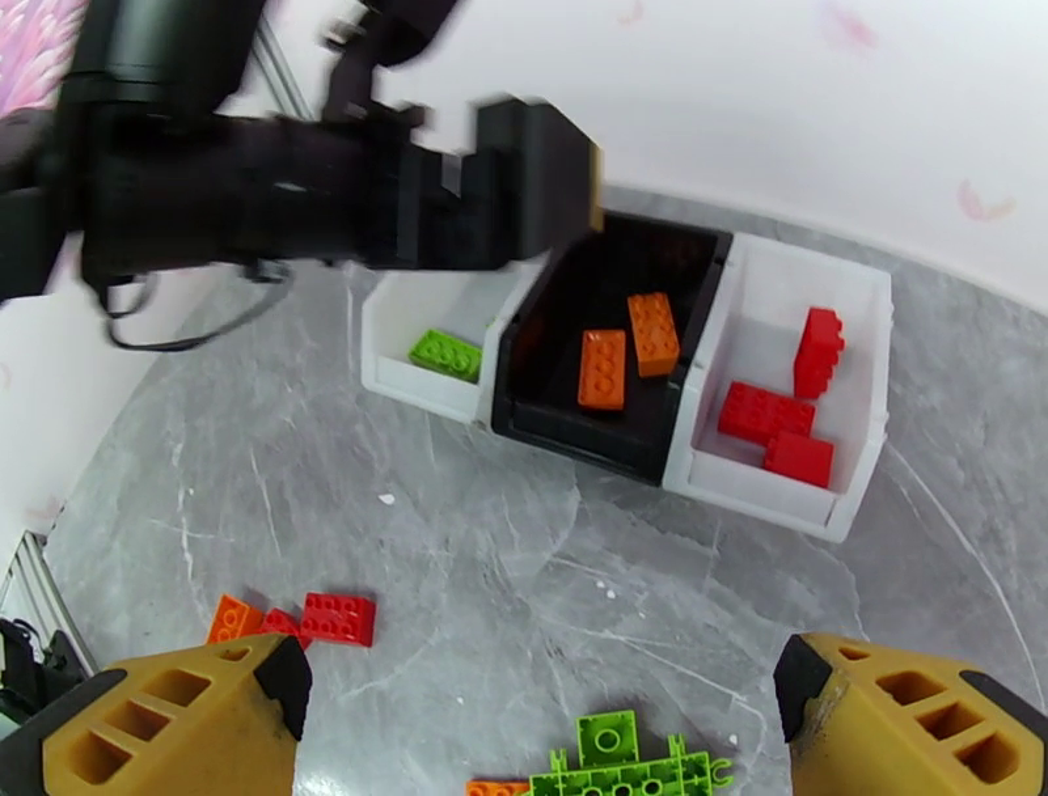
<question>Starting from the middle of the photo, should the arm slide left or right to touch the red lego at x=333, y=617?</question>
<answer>Left</answer>
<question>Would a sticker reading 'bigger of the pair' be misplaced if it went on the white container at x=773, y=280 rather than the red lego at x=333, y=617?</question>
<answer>No</answer>
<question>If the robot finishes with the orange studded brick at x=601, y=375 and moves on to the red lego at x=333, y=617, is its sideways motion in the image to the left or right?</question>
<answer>Left</answer>
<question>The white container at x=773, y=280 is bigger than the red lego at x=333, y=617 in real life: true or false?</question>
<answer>True</answer>
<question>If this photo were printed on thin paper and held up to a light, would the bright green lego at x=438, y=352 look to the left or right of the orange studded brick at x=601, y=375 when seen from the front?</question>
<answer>Left</answer>
